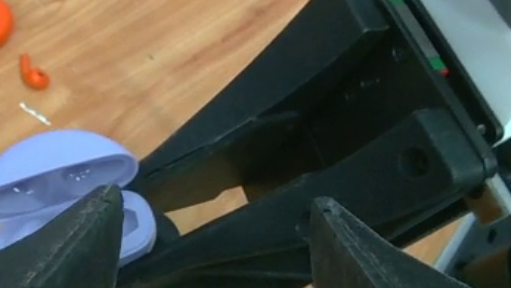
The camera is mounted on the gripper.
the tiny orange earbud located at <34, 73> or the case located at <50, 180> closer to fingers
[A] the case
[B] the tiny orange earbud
A
